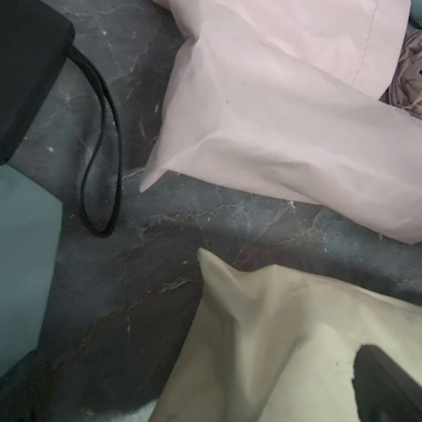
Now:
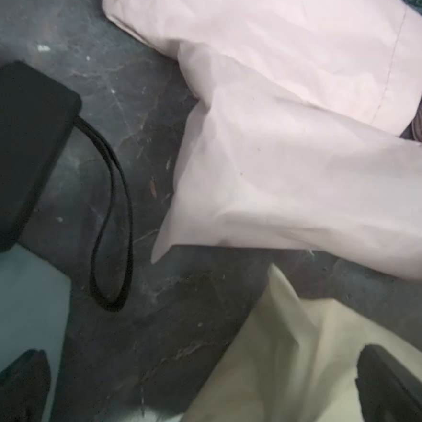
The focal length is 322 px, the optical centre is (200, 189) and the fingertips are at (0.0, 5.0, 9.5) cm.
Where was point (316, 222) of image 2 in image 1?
[296, 156]
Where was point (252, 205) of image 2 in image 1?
[236, 132]
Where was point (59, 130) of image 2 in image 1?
[52, 52]
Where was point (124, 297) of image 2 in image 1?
[112, 227]
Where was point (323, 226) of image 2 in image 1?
[303, 161]
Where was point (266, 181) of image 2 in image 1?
[250, 112]
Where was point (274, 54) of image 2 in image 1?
[260, 9]
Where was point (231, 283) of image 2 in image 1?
[215, 226]
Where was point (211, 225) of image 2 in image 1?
[198, 151]
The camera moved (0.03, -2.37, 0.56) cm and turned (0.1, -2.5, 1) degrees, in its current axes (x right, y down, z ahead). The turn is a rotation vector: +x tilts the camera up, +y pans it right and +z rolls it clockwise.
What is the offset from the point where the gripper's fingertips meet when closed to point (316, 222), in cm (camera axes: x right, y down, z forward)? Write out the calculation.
Same point in image 1: (296, 156)
Lens distortion: small
Corrected for the turn = (296, 156) rotated by (-0.1, 2.5, -1) degrees = (311, 154)
Shift in y = 154 - 222 = -68 px
Pixels from centre = 154 - 189 = -35 px
Depth = (focal length * move down - pixels from centre * move ahead) / shift = (322 * (-2.37) - (-35) * 0.56) / (-68) = (-763.14 - (-19.6)) / (-68) = -743.54 / (-68) = 10.9 cm
Right of the camera = (x - centre x) * depth / focal length = (316 - 200) * 10.9 / 322 = 3.9 cm
Down from the camera = (y - centre y) * depth / focal length = (222 - 189) * 10.9 / 322 = 1.1 cm
Offset = (right, down, depth) - fingertips = (3.9, 1.1, 10.9) - (0.0, 5.0, 9.5) = (3.9, -3.9, 1.4) cm
Between the fingers? no
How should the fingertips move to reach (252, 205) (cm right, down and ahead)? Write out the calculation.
Same point in image 1: (236, 132)
Lens distortion: small
Corrected for the turn = (236, 132) rotated by (-0.1, 2.5, -1) degrees = (249, 132)
Shift in y = 132 - 205 = -73 px
Pixels from centre = 132 - 189 = -57 px
Depth = (focal length * move down - pixels from centre * move ahead) / shift = (322 * (-2.37) - (-57) * 0.56) / (-73) = (-763.14 - (-31.92)) / (-73) = -731.22 / (-73) = 10.0 cm
Right of the camera = (x - centre x) * depth / focal length = (252 - 200) * 10.0 / 322 = 1.6 cm
Down from the camera = (y - centre y) * depth / focal length = (205 - 189) * 10.0 / 322 = 0.5 cm
Offset = (right, down, depth) - fingertips = (1.6, 0.5, 10.0) - (0.0, 5.0, 9.5) = (1.6, -4.5, 0.5) cm
Between the fingers? no
